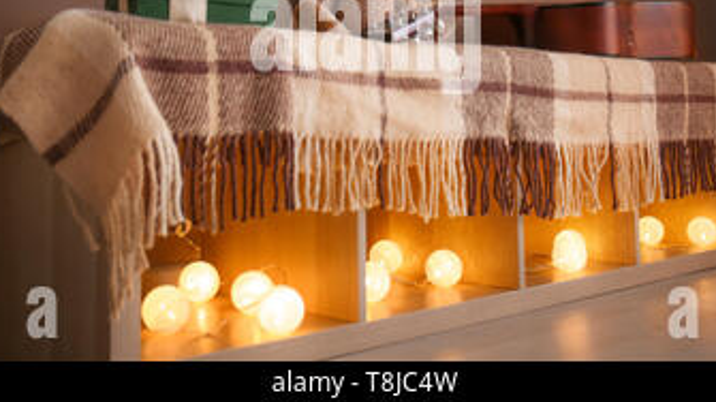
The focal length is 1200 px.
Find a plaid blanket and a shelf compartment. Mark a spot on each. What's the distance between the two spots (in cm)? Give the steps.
Plaid blanket: at (336, 127), depth ≈ 158.4 cm
Shelf compartment: at (278, 257), depth ≈ 172.0 cm
Gap across the image ≈ 21.2 cm
Depth gap = 172.0 − 158.4 = 13.6 cm
Distance = √(gap across the image² + depth gap²) = √(21.2² + 13.6²) = 25.2 cm
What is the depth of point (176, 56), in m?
1.45
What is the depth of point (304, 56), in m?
1.56
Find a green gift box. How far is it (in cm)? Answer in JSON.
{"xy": [191, 1], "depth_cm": 166.0}
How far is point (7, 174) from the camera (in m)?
1.61
